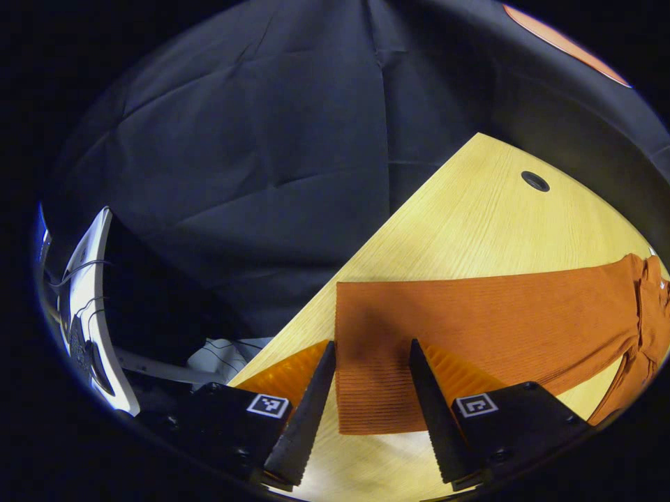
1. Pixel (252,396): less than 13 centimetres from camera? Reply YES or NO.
YES.
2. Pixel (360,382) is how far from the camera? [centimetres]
11.5 centimetres.
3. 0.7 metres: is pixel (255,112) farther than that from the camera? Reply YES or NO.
NO.
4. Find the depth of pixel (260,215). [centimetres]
56.2 centimetres.
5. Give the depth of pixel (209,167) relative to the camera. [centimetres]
43.6 centimetres.
